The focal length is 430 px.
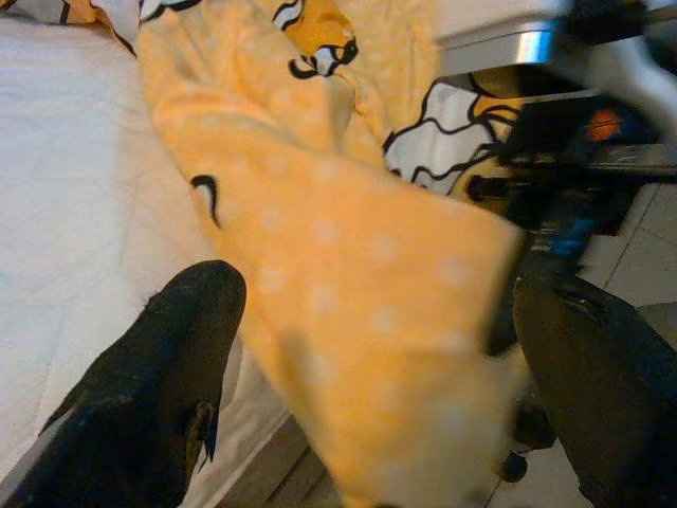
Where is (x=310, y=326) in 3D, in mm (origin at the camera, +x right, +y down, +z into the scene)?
(-13, 28, 175)

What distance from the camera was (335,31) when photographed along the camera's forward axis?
1.320 ft

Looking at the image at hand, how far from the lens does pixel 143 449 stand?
0.061 meters

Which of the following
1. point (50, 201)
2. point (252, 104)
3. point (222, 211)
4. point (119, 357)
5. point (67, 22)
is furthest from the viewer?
point (67, 22)

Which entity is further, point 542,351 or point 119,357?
point 542,351

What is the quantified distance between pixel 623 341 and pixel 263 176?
0.560ft

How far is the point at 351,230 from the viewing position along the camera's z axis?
0.575 feet

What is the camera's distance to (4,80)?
0.403 metres

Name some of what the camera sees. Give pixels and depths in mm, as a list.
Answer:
- cloth [350,265]: 172 mm

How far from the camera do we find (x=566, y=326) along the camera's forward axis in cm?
8.3

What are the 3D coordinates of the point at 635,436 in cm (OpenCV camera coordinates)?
(4.4, 2.7, 6.5)

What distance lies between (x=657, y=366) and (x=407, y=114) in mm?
339

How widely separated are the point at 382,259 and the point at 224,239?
8.9 centimetres

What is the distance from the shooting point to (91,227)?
308mm

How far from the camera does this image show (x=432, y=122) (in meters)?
0.387

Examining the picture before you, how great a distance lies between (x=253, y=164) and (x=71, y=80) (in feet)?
1.003

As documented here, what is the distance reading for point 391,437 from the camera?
158 mm

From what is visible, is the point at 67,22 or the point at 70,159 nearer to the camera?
the point at 70,159
